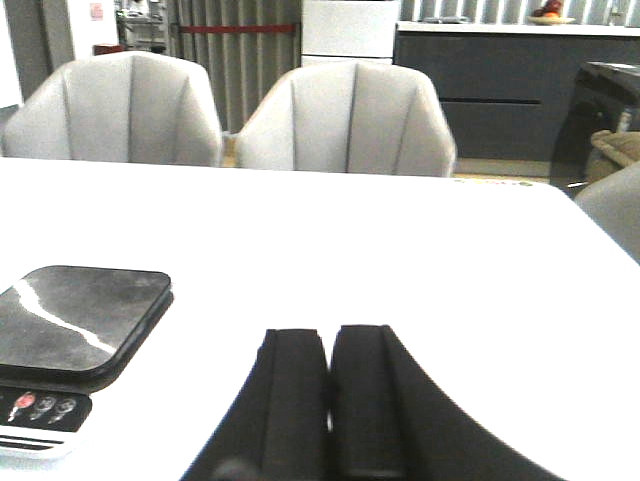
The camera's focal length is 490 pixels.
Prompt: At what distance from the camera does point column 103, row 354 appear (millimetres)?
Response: 353 millimeters

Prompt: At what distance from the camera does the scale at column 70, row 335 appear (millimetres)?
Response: 373 millimeters

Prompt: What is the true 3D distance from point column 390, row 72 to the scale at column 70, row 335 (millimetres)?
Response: 940 millimeters

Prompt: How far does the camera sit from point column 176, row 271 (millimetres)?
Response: 542 millimeters

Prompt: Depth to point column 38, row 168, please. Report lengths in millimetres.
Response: 878 millimeters

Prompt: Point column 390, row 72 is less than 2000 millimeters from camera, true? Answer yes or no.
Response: yes

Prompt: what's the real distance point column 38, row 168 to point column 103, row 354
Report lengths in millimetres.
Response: 656 millimeters

